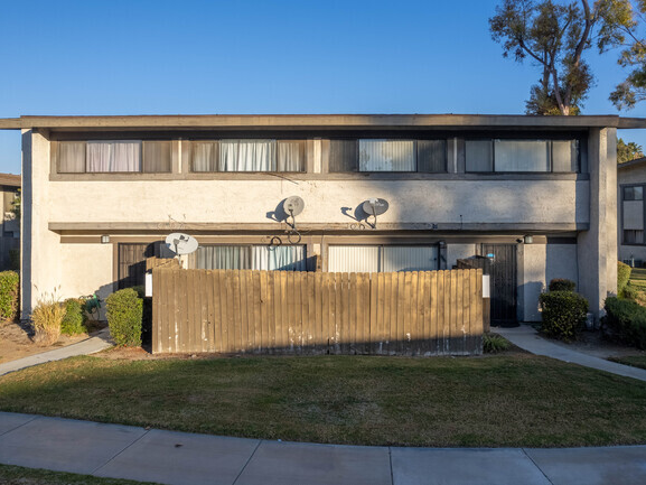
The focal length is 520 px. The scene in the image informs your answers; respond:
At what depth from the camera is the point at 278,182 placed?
43.6 ft

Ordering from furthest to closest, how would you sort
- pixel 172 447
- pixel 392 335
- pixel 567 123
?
pixel 567 123 → pixel 392 335 → pixel 172 447

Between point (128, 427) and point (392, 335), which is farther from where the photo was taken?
point (392, 335)

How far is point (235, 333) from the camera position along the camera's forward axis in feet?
34.6

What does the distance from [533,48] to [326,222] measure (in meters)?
21.1

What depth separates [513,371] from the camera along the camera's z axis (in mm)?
9080

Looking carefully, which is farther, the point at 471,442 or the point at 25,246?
the point at 25,246

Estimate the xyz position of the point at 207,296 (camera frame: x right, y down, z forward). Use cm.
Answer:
(-236, 110, 1060)

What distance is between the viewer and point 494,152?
1339 cm

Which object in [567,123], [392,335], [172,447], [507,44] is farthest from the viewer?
[507,44]

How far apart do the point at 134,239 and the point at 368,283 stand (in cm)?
684

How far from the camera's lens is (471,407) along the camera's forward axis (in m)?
7.26

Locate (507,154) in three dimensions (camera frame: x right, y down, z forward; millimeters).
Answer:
(4770, -2284, 13430)

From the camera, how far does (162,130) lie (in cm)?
1339

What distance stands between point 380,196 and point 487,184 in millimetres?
2752

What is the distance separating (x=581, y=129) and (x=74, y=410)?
12808mm

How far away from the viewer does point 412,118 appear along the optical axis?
41.7 feet

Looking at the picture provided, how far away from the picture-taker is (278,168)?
529 inches

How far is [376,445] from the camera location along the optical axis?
6.12 metres

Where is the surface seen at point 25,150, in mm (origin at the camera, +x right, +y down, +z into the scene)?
(-7759, -2392, 13425)

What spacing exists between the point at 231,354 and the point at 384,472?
18.6 ft

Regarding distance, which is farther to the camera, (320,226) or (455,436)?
(320,226)

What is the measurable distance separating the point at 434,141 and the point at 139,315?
327 inches
